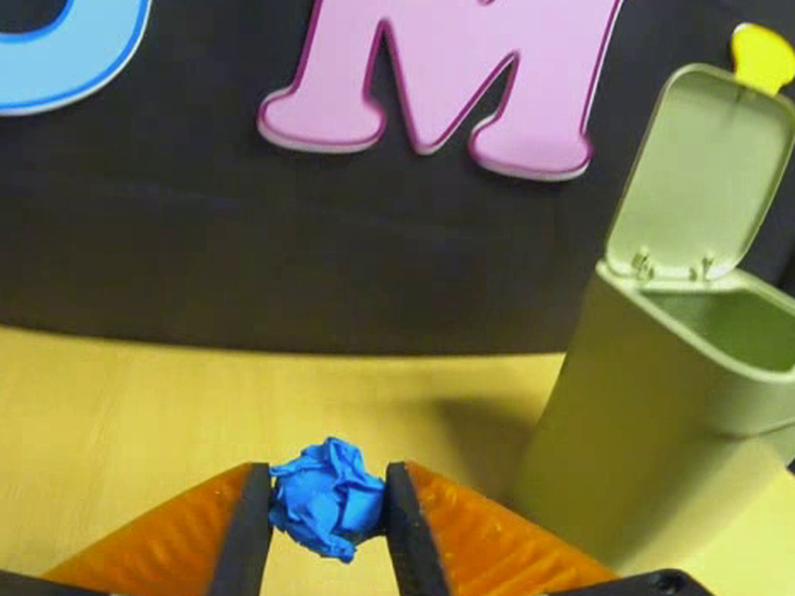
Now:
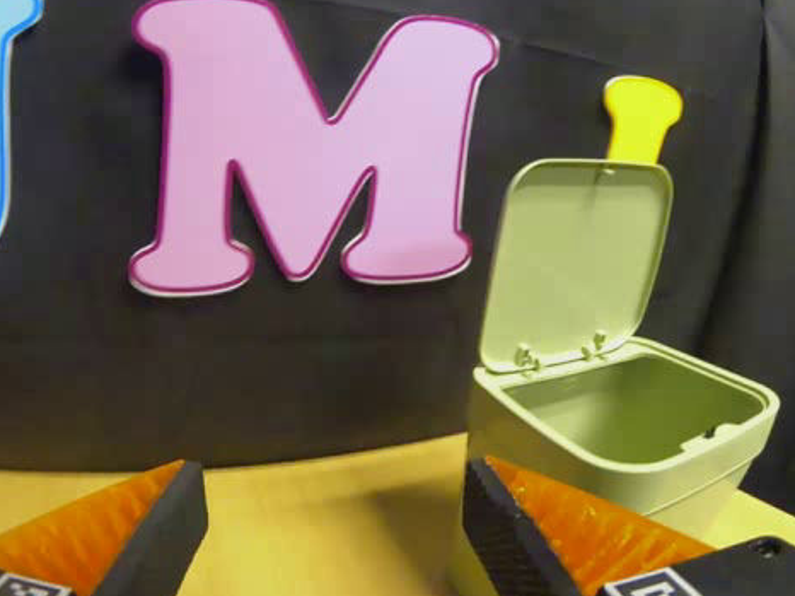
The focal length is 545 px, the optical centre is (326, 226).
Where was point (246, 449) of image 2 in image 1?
[320, 337]
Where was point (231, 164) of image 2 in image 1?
[382, 23]
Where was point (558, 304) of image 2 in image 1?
[677, 219]
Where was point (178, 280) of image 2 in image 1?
[306, 130]
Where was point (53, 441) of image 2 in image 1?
[126, 301]
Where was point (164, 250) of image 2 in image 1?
[299, 97]
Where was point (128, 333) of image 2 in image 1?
[235, 189]
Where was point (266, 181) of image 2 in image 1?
[413, 46]
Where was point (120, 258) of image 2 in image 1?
[250, 100]
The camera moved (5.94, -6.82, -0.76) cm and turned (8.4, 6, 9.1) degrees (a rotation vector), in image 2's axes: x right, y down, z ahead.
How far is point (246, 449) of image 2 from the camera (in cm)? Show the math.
Match in image 1: (320, 337)
Lens distortion: too large to triangulate
Depth ≈ 59.0 cm
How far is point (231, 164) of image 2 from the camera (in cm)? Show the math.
Match in image 1: (382, 23)
Lens distortion: too large to triangulate
Depth ≈ 48.6 cm
